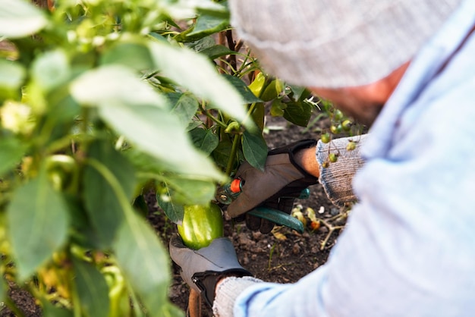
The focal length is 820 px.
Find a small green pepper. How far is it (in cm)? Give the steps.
Location: (201, 225)
Edge pixels: (184, 244), (218, 206)
Size in the image = √((218 − 184)² + (244 − 206)²) = 51 px
Actual size ≈ 7.5 cm
Distance from the camera = focal length × actual size ÷ size in the image = 820 × 7.5 ÷ 51 = 120.6 cm
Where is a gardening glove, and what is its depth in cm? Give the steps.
Location: (271, 185)
Edge pixels: (237, 220), (315, 140)
Size in the image = √((315 − 237)² + (220 − 140)²) = 112 px
Actual size ≈ 17.1 cm
Distance from the camera = focal length × actual size ÷ size in the image = 820 × 17.1 ÷ 112 = 125.2 cm
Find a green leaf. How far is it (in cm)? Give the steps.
Location: (141, 118)
Edge pixels: (86, 73), (221, 179)
Size in the image = √((221 − 86)² + (179 − 73)²) = 172 px
Actual size ≈ 14.0 cm
Distance from the camera = focal length × actual size ÷ size in the image = 820 × 14.0 ÷ 172 = 66.7 cm
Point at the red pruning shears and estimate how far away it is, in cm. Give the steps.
Location: (261, 211)
Edge pixels: (218, 189), (303, 224)
Size in the image = √((303 − 218)² + (224 − 189)²) = 92 px
Actual size ≈ 14.0 cm
Distance from the camera = focal length × actual size ÷ size in the image = 820 × 14.0 ÷ 92 = 124.8 cm
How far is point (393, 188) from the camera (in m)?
0.776
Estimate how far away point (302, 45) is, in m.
0.827
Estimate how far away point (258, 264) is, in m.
1.466
